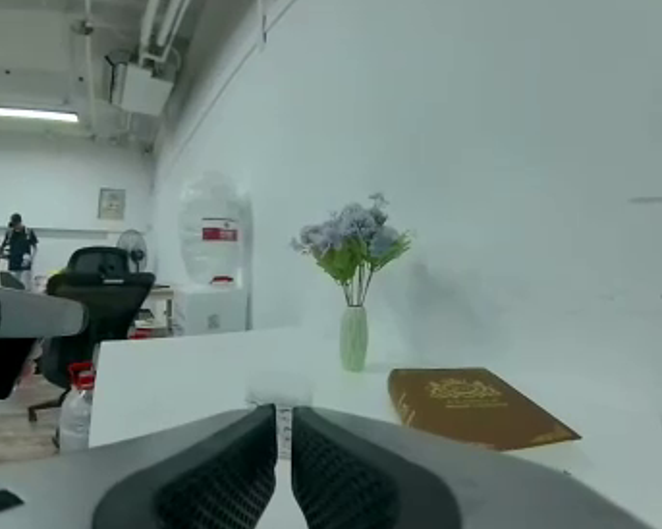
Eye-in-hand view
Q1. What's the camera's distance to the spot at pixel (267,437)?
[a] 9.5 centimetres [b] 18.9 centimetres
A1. [a]

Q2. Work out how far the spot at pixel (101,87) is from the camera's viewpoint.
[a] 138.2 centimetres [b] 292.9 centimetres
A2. [b]

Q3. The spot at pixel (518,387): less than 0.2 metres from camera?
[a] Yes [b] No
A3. [b]

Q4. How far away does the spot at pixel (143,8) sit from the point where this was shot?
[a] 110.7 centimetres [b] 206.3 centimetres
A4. [b]

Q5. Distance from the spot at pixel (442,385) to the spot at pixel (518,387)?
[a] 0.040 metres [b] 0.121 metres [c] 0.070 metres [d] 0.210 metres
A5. [d]

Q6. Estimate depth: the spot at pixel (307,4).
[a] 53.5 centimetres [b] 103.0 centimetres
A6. [b]

